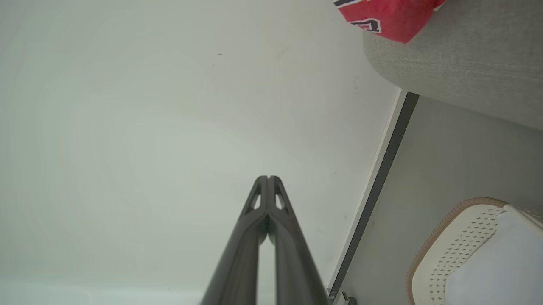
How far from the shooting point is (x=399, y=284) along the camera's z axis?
2.143 ft

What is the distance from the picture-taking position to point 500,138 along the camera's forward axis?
1.305 ft

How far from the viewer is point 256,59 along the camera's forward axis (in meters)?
0.55

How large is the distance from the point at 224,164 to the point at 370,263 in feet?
2.27

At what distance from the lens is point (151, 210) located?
29.75 inches

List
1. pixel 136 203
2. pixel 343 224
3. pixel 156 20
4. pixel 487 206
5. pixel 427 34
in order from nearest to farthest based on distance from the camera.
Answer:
pixel 427 34, pixel 487 206, pixel 156 20, pixel 136 203, pixel 343 224

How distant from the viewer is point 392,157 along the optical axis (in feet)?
2.33

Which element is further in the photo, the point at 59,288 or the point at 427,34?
the point at 59,288

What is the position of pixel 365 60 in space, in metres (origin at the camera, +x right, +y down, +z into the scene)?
(0.260, -0.298, 0.560)

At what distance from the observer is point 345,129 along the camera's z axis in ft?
2.15

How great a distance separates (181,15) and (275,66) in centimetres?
25.6

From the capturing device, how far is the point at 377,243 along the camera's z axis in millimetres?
780

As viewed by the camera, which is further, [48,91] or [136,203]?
[136,203]

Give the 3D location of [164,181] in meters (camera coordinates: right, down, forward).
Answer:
(-0.363, 0.043, 0.705)

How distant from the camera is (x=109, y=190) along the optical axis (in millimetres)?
699

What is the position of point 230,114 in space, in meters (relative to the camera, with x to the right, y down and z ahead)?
(-0.120, -0.161, 0.612)

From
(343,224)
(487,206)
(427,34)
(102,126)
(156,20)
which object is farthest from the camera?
(343,224)

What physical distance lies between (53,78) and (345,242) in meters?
1.13

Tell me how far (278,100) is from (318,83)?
12.4 centimetres

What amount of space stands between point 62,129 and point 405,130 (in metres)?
1.06

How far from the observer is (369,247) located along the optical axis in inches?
32.75

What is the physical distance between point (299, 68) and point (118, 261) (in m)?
1.04

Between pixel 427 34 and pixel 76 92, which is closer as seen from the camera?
pixel 427 34
